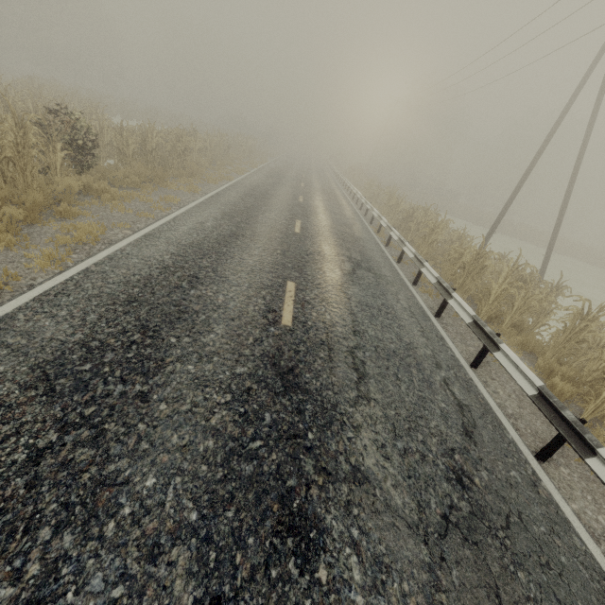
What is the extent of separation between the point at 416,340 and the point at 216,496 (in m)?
4.73

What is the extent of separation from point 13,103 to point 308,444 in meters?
15.0

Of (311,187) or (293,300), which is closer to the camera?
(293,300)

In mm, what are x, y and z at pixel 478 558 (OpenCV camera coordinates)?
(1607, 2331, 2758)

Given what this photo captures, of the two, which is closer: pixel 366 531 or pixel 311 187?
pixel 366 531

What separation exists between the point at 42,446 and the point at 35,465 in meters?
0.17

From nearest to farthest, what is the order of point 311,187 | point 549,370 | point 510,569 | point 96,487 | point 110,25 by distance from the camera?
point 96,487 < point 510,569 < point 549,370 < point 311,187 < point 110,25

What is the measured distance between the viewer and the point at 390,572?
244 cm

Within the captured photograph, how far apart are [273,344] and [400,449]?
7.15 ft

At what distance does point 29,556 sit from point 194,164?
15641 millimetres

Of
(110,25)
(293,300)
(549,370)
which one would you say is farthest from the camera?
(110,25)

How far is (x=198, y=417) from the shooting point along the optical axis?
3170mm

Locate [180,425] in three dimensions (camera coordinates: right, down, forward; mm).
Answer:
(-1227, 1236, 3031)

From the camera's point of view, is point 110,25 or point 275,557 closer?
point 275,557

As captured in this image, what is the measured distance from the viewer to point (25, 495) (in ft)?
7.34

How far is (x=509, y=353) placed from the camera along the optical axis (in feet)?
16.5

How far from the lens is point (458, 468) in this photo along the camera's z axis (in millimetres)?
3590

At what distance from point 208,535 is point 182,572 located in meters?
0.26

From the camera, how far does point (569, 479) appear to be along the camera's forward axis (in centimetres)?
425
